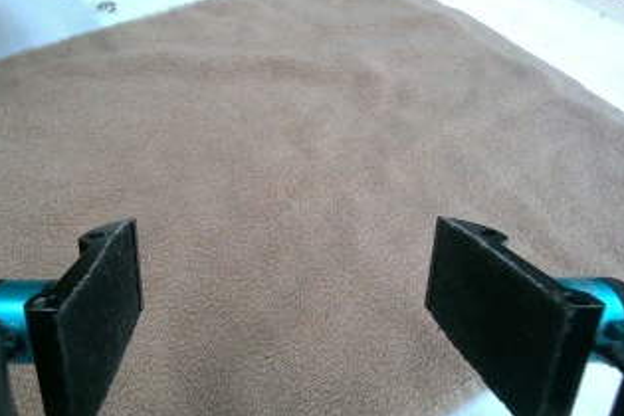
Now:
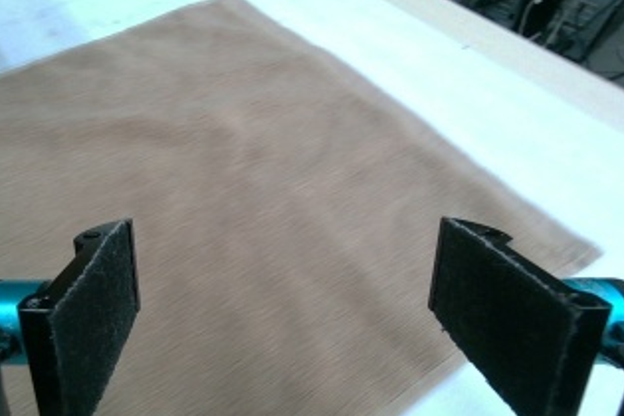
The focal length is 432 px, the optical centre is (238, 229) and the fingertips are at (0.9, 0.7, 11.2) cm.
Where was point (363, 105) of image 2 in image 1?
[504, 61]
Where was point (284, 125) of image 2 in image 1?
[428, 73]
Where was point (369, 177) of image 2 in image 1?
[520, 122]
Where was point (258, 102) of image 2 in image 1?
[400, 51]
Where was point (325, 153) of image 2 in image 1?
[474, 99]
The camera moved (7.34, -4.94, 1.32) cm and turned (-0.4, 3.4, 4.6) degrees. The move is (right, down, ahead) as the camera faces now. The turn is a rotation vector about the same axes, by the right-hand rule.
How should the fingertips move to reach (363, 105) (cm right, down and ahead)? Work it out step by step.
In image 1: (504, 61)
Lens distortion: small
Corrected for the turn = (504, 61) rotated by (0.4, -3.4, -4.6) degrees = (457, 44)
Disparity in x = 457 - 363 = 94 px
Pixels from centre = 457 - 238 = 219 px
Depth = (focal length * move right - pixels from centre * move ahead) / disparity = (432 * 7.34 - 219 * 1.32) / 94 = (3170.88 - 289.08) / 94 = 2881.8 / 94 = 30.7 cm
Right of the camera = (x - centre x) * depth / focal length = (363 - 238) * 30.7 / 432 = 8.9 cm
Down from the camera = (y - centre y) * depth / focal length = (105 - 229) * 30.7 / 432 = -8.8 cm
Offset = (right, down, depth) - fingertips = (8.9, -8.8, 30.7) - (0.9, 0.7, 11.2) = (8.0, -9.5, 19.5) cm
If I closed now, would that point be between the fingertips? no
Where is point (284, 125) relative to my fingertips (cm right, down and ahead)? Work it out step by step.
In image 1: (428, 73)
Lens distortion: small
Corrected for the turn = (428, 73) rotated by (0.4, -3.4, -4.6) degrees = (386, 60)
Disparity in x = 386 - 284 = 102 px
Pixels from centre = 386 - 238 = 148 px
Depth = (focal length * move right - pixels from centre * move ahead) / disparity = (432 * 7.34 - 148 * 1.32) / 102 = (3170.88 - 195.36) / 102 = 2975.52 / 102 = 29.2 cm
Right of the camera = (x - centre x) * depth / focal length = (284 - 238) * 29.2 / 432 = 3.1 cm
Down from the camera = (y - centre y) * depth / focal length = (125 - 229) * 29.2 / 432 = -7.0 cm
Offset = (right, down, depth) - fingertips = (3.1, -7.0, 29.2) - (0.9, 0.7, 11.2) = (2.2, -7.7, 18.0) cm
If I closed now, would that point be between the fingertips? no
